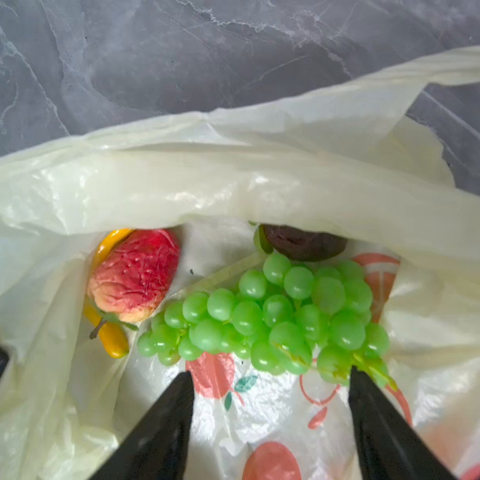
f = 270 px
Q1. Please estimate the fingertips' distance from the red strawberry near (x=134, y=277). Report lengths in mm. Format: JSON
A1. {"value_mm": 130}

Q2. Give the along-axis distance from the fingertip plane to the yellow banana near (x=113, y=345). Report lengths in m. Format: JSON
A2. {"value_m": 0.088}

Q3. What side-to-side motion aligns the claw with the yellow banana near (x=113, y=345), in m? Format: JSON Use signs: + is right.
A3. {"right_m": -0.118}

